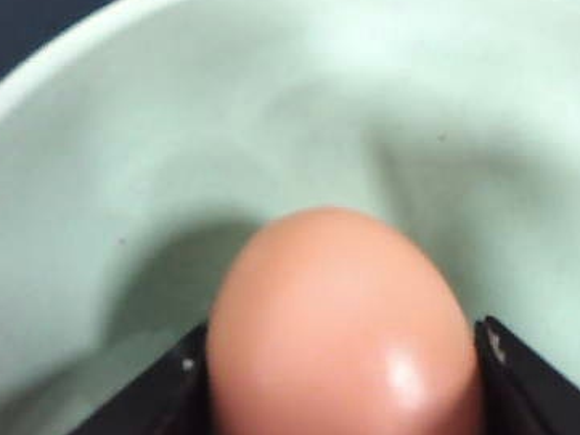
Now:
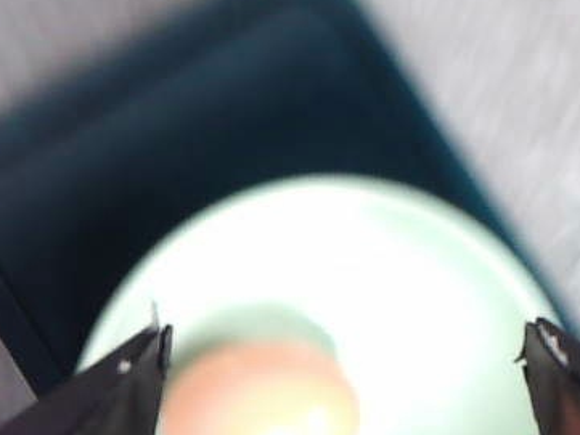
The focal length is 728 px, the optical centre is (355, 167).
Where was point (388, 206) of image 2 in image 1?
out of view
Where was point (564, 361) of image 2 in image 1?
on the gripper
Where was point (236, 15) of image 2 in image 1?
out of view
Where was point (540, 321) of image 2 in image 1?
on the gripper
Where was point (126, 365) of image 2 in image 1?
on the gripper
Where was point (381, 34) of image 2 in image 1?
out of view
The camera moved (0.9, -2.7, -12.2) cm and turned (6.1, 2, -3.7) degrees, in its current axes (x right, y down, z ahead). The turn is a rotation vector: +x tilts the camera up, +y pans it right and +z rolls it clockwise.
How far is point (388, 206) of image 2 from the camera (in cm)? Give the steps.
Match in image 1: out of view, so can't triangulate
Depth by eye ≈ 22.0 cm
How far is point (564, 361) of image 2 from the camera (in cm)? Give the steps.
Match in image 1: it moves with the camera, so can't triangulate
Depth by eye ≈ 10.9 cm
